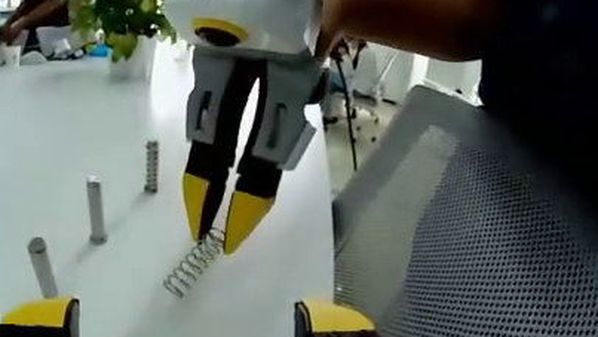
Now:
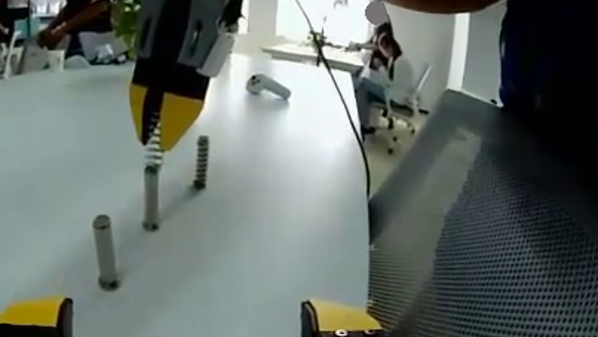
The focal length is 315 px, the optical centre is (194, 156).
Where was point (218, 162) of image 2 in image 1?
[170, 165]
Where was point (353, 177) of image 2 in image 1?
[316, 173]
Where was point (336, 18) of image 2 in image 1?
hidden
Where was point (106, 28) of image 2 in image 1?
[63, 23]
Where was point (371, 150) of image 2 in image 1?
[333, 140]
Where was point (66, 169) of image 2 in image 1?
[14, 175]
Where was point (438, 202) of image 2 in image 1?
[409, 202]
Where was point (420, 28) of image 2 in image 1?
hidden
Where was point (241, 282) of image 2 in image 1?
[197, 297]
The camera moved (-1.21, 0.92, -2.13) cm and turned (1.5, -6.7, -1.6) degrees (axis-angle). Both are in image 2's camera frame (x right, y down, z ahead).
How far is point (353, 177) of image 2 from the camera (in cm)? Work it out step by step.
Same point in image 1: (316, 173)
Lens distortion: too large to triangulate
Estimated depth ~ 39.8 cm
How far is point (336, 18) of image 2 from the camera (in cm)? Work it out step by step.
Same point in image 1: hidden, so can't triangulate
Estimated depth ~ 400.4 cm
